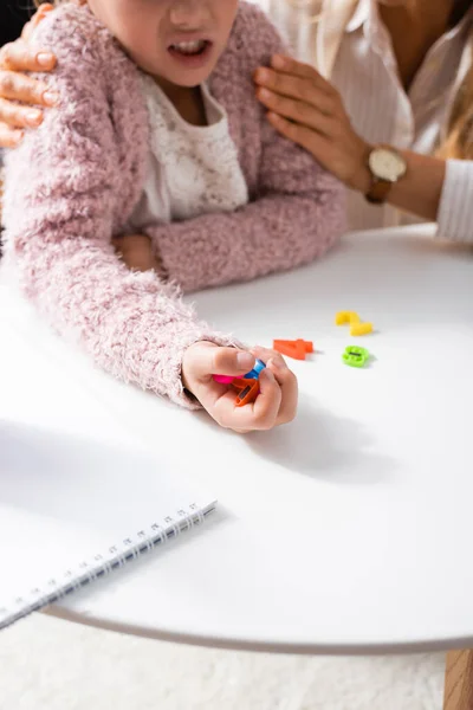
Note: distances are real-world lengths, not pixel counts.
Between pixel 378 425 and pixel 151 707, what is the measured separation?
1.91ft

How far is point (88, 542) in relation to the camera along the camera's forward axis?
1.42 ft

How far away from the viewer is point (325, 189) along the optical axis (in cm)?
91

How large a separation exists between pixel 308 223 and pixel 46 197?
0.31 m

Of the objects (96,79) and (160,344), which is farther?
(96,79)

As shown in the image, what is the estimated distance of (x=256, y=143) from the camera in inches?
35.2

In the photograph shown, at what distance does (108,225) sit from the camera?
2.53 feet

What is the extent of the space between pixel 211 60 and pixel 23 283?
31 cm

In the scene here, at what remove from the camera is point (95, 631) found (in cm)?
105

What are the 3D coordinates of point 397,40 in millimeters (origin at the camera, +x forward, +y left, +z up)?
(1228, -269, 524)

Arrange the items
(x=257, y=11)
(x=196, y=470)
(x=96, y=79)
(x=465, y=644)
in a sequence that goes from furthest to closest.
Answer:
(x=257, y=11)
(x=96, y=79)
(x=196, y=470)
(x=465, y=644)

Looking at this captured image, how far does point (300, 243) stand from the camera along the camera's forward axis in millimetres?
856

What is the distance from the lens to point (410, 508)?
1.56 ft

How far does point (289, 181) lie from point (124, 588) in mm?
615

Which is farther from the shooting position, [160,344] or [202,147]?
[202,147]

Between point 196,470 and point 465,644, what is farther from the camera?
point 196,470

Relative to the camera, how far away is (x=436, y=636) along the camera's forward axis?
0.38 m

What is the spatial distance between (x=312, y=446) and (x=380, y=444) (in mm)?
49

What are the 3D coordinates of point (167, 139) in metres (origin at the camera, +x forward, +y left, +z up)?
(0.84, 0.08, 0.25)

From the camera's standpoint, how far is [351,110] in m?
1.19

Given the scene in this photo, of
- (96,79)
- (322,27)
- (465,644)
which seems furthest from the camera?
(322,27)

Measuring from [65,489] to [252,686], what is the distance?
2.00 ft

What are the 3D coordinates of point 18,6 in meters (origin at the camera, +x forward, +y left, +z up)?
(1.02, 0.30, 0.49)
